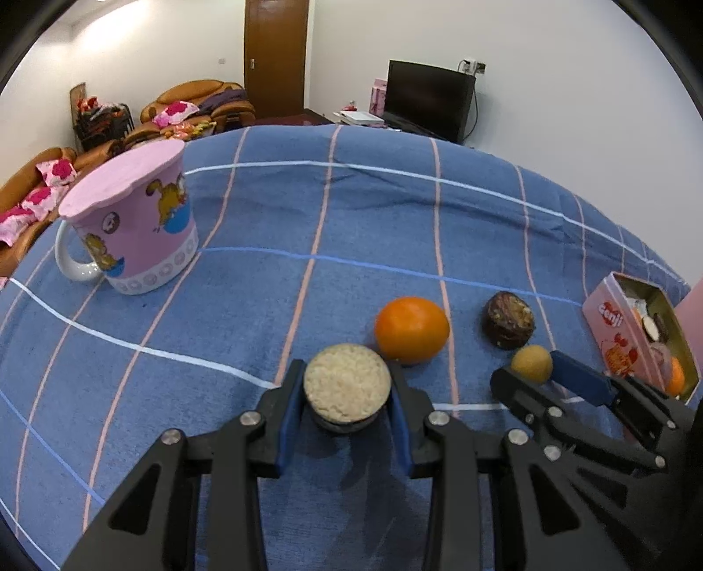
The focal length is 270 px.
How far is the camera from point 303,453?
103mm

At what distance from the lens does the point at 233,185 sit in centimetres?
21.0

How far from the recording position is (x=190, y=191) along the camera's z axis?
8.38 inches

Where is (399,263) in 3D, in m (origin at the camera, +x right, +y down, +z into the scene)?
(0.039, -0.026, 0.183)

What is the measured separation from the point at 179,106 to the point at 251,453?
3.527 meters

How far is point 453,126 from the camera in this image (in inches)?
45.40

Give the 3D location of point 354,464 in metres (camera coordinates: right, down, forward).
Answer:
(0.005, 0.071, 0.102)

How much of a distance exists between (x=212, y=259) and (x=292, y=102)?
4.291 m

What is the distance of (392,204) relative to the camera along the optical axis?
0.667 feet

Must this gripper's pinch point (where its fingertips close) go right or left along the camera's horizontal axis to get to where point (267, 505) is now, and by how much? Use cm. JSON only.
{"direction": "left", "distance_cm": 3.1}

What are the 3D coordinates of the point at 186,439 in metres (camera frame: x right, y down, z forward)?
(-0.049, 0.043, 0.065)

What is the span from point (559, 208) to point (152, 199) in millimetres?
340

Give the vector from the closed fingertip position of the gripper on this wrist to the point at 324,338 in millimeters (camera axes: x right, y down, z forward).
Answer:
(-10, -15, 10)

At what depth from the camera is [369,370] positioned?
99 millimetres

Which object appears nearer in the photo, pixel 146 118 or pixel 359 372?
pixel 359 372

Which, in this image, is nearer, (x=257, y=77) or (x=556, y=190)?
(x=556, y=190)

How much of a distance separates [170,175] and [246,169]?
0.313 ft

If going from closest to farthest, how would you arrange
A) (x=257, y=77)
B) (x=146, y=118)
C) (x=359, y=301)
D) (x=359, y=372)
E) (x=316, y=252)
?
1. (x=359, y=372)
2. (x=359, y=301)
3. (x=316, y=252)
4. (x=146, y=118)
5. (x=257, y=77)

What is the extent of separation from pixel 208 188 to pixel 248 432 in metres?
0.224

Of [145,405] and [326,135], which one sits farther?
[326,135]

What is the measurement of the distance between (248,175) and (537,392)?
25.6 cm

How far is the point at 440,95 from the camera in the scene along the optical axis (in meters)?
1.125

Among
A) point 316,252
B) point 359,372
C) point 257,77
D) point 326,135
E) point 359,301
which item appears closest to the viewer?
point 359,372

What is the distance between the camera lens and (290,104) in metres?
3.225

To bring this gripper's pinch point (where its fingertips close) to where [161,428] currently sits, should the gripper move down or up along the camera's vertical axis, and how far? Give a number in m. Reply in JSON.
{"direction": "down", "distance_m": 0.027}

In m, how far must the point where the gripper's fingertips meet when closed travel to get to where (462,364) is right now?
0.068

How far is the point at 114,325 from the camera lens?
0.427ft
